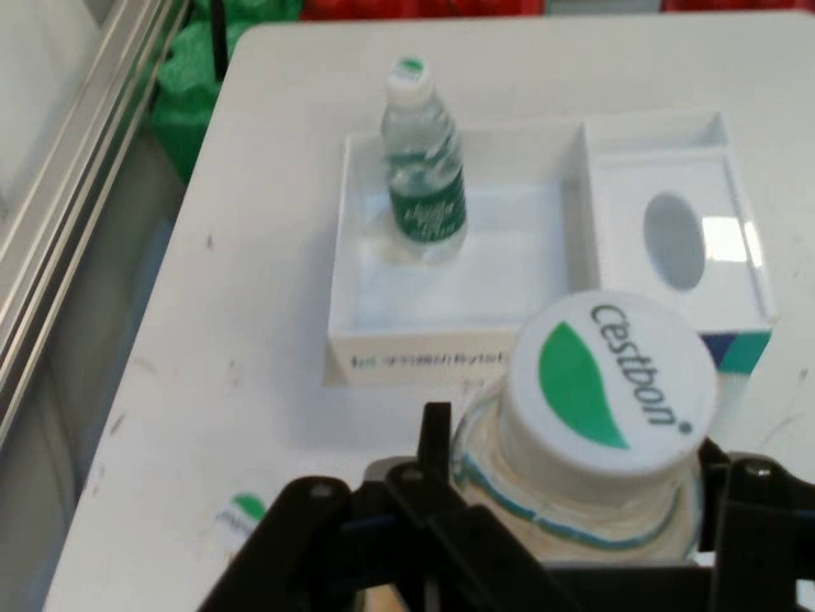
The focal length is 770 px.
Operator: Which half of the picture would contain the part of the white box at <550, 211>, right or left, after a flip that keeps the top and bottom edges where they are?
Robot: Left
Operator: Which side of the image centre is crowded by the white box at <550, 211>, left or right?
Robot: Right
